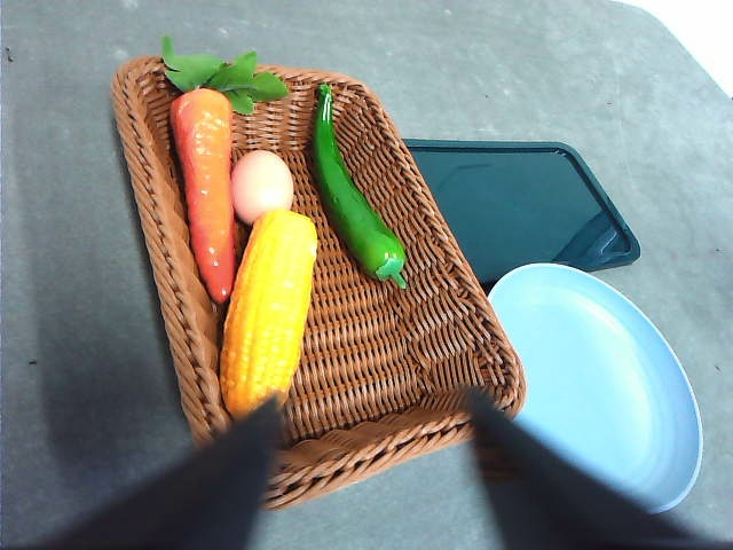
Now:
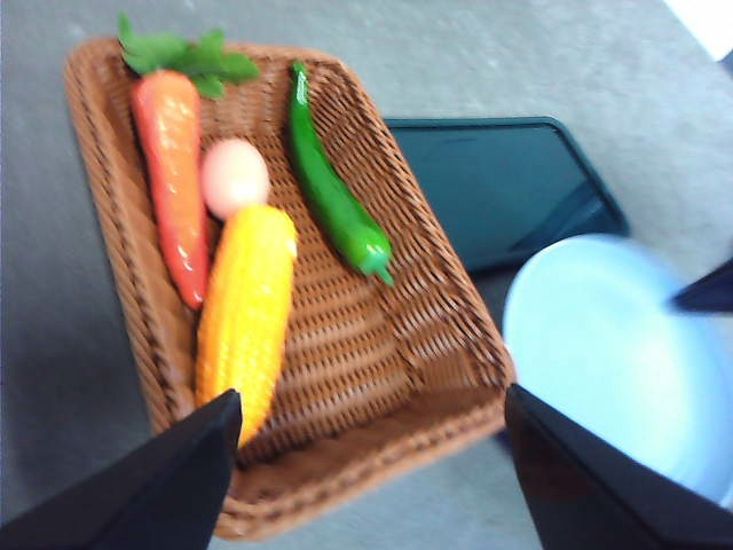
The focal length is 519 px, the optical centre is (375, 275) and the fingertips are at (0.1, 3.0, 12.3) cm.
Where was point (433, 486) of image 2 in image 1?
[441, 483]
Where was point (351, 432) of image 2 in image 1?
[363, 424]
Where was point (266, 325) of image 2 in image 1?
[287, 317]
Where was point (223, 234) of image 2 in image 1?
[250, 236]
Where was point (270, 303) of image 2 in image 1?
[291, 296]
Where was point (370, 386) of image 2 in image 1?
[382, 384]
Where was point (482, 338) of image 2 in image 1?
[491, 341]
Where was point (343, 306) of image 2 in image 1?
[358, 308]
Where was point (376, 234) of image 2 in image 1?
[391, 241]
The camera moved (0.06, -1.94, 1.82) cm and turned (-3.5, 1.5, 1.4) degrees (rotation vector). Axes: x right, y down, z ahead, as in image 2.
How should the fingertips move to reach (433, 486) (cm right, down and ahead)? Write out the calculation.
Match in image 1: (441, 483)
Lens distortion: small
Corrected for the turn = (441, 483) rotated by (3.5, -1.5, -1.4) degrees = (430, 445)
Shift in y = 445 - 486 = -41 px
Pixels from centre = 445 - 275 = 170 px
Depth = (focal length * move down - pixels from centre * move ahead) / shift = (519 * (-1.94) - 170 * 1.82) / (-41) = (-1006.86 - 309.4) / (-41) = -1316.26 / (-41) = 32.1 cm
Right of the camera = (x - centre x) * depth / focal length = (433 - 375) * 32.1 / 519 = 3.6 cm
Down from the camera = (y - centre y) * depth / focal length = (486 - 275) * 32.1 / 519 = 13.1 cm
Offset = (right, down, depth) - fingertips = (3.6, 13.1, 32.1) - (0.1, 3.0, 12.3) = (3.5, 10.1, 19.8) cm
Between the fingers? no
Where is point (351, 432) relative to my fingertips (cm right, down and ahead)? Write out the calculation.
Match in image 1: (363, 424)
Lens distortion: small
Corrected for the turn = (363, 424) rotated by (3.5, -1.5, -1.4) degrees = (353, 391)
Shift in y = 391 - 432 = -41 px
Pixels from centre = 391 - 275 = 116 px
Depth = (focal length * move down - pixels from centre * move ahead) / shift = (519 * (-1.94) - 116 * 1.82) / (-41) = (-1006.86 - 211.12) / (-41) = -1217.98 / (-41) = 29.7 cm
Right of the camera = (x - centre x) * depth / focal length = (351 - 375) * 29.7 / 519 = -1.4 cm
Down from the camera = (y - centre y) * depth / focal length = (432 - 275) * 29.7 / 519 = 9.0 cm
Offset = (right, down, depth) - fingertips = (-1.4, 9.0, 29.7) - (0.1, 3.0, 12.3) = (-1.5, 6.0, 17.4) cm
Between the fingers? no
